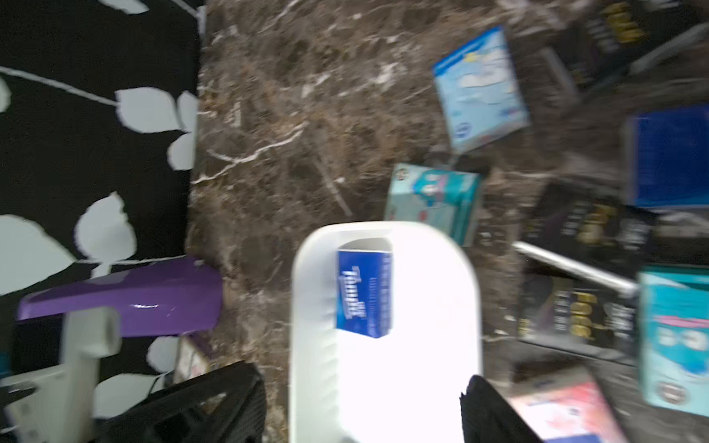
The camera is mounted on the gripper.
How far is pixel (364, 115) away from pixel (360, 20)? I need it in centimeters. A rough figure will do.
roughly 11 cm
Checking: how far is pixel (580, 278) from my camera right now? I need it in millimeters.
roughly 178 mm
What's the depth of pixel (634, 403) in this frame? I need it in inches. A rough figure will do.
roughly 7 in
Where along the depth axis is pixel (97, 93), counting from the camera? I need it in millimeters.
roughly 427 mm
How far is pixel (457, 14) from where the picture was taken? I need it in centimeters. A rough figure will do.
roughly 26 cm
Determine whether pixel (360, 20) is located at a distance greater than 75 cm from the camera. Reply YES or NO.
NO
